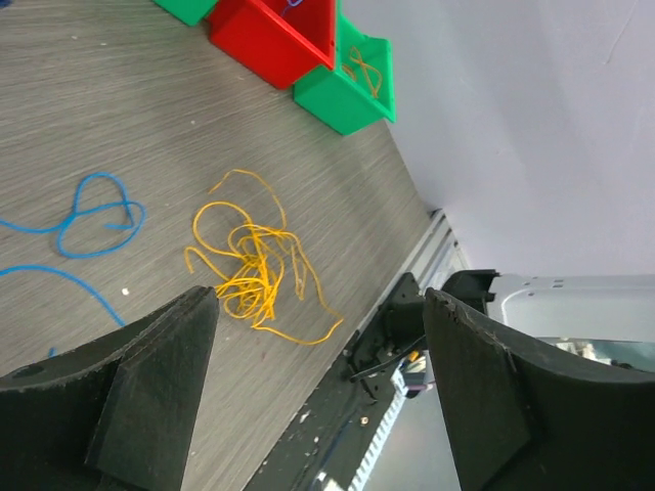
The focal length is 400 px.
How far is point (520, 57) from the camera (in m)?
0.58
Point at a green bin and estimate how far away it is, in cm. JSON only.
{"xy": [342, 101], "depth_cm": 49.4}
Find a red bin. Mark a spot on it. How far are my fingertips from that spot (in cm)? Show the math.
Where the fingertips would meet: pixel (319, 297), depth ≈ 14.9 cm
Red bin: pixel (278, 40), depth ≈ 40.7 cm
Ahead = object depth − fingertip depth = 40.7 − 14.9 = 25.8 cm
Right of the fingertips ≈ -4.7 cm
Down from the fingertips ≈ -23.0 cm
Distance = √(ahead² + right² + down²) = √(25.8² + (-4.7)² + (-23.0)²) = 34.9 cm
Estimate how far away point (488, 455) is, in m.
0.09
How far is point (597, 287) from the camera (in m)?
0.38
